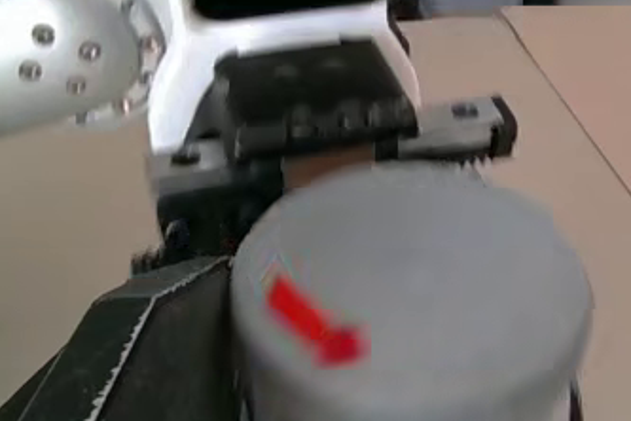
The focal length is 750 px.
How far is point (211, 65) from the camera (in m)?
0.15
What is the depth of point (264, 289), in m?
0.10
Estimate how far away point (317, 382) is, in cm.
8.3
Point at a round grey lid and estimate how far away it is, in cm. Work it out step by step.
Pixel: (455, 283)
Edge pixels: (234, 307), (590, 307)
Span in pixels = 590 − 234 = 356 px
True span ≈ 4.5 cm
Distance = focal length × true span ÷ span in pixels = 750 × 4.5 ÷ 356 = 9.5 cm
